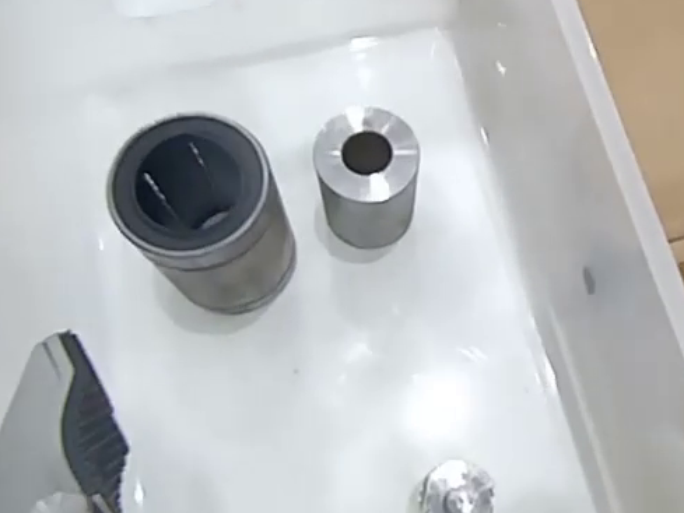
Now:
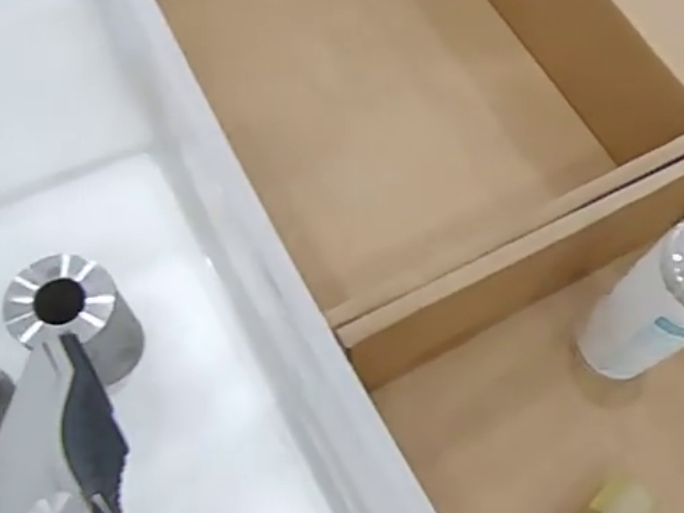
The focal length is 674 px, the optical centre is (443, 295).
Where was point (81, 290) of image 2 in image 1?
[388, 145]
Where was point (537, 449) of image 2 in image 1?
out of view
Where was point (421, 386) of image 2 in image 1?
hidden
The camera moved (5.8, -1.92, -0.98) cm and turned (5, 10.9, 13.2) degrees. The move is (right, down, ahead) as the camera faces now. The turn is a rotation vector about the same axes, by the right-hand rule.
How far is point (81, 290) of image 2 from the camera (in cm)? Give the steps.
Same point in image 1: (388, 145)
Lens distortion: small
With the camera's turn undone = (388, 145) rotated by (-5, -10.9, -13.2) degrees = (231, 233)
Parallax in x = 231 - 81 = 150 px
Pixels from centre = 231 - 443 = -212 px
Depth = (focal length · move right - pixels from centre · move ahead) / parallax = (674 · 5.8 - (-212) · (-0.98)) / 150 = (3909.2 - 207.76) / 150 = 3701.44 / 150 = 24.7 cm
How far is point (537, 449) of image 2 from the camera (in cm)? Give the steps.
Same point in image 1: out of view, so can't triangulate
Depth by eye ≈ 29.8 cm
